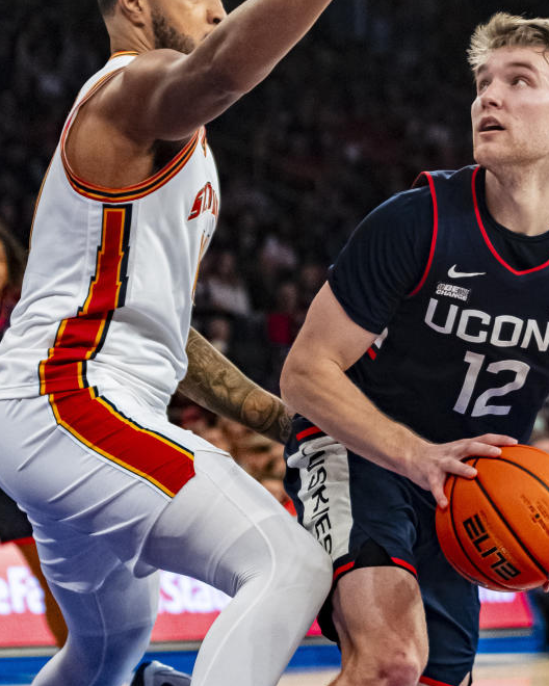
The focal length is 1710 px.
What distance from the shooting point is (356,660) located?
389cm

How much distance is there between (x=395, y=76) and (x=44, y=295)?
22021 millimetres

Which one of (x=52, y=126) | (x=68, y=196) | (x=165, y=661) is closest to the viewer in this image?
(x=68, y=196)

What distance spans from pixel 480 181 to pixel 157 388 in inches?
41.0

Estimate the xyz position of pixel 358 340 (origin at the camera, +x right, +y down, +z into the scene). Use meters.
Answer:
(0.20, -0.01, 4.13)

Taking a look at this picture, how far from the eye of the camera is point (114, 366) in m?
3.86

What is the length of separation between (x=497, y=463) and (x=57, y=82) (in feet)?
60.7

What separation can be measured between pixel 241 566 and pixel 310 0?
1.23 m

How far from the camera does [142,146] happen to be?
3.71m

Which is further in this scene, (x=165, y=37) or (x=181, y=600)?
(x=181, y=600)

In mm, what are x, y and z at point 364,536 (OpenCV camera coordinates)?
(214, 461, 4049)

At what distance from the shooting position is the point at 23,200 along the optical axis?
18995 mm

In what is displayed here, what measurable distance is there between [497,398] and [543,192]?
54cm

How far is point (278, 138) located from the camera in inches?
906

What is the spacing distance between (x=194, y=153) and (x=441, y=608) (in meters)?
1.36

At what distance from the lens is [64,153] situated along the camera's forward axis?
3.82 m

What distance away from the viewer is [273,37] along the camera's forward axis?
10.7ft

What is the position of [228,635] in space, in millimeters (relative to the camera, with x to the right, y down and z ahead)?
(-100, 630, 3672)

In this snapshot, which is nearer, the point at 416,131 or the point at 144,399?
the point at 144,399

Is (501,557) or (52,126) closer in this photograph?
(501,557)

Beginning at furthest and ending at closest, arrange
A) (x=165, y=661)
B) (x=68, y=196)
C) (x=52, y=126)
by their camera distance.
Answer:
1. (x=52, y=126)
2. (x=165, y=661)
3. (x=68, y=196)

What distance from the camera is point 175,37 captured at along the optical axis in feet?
13.2

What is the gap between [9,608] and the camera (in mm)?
11702
